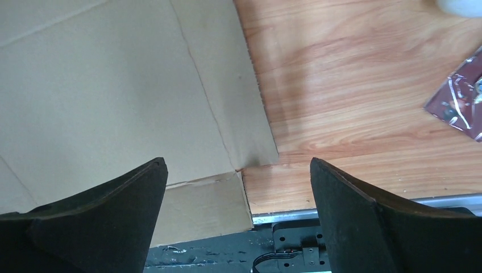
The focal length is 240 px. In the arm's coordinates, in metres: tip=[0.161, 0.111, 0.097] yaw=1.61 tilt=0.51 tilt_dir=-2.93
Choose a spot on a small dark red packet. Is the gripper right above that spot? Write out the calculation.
Small dark red packet: pixel (454, 105)
Spot straight below the gripper: (242, 119)
Error right in the picture ≈ 0.182 m
Error up in the picture ≈ 0.017 m
Picture right, in the arm's axes = (cos(yaw), sin(yaw)) = (cos(1.61), sin(1.61)) = (-0.039, 0.999)
Picture up, in the arm's axes = (-sin(yaw), cos(yaw)) = (-0.999, -0.039)
Move = error right · picture right + error up · picture up = 0.182 · (-0.039, 0.999) + 0.017 · (-0.999, -0.039) = (-0.024, 0.181) m
New position = tip + move = (0.161, 0.111) + (-0.024, 0.181) = (0.137, 0.292) m
Length of the move = √((-0.024)² + 0.181²) = 0.183 m
Lined up (within 0.02 m)? 0.183 ≥ 0.02, so no
